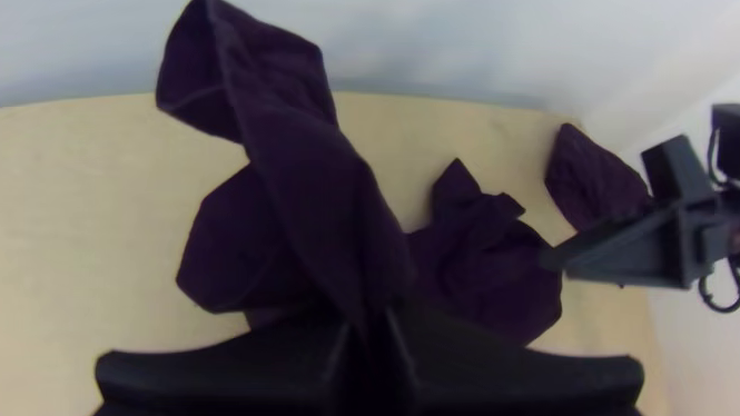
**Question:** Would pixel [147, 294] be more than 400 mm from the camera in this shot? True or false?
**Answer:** False.

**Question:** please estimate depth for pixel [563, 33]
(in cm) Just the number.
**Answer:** 52

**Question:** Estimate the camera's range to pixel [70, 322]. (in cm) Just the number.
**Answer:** 23

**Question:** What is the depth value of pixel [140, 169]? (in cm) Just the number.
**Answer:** 30

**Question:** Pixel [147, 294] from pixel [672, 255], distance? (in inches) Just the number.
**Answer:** 15

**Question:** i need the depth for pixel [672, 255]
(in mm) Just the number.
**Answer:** 191

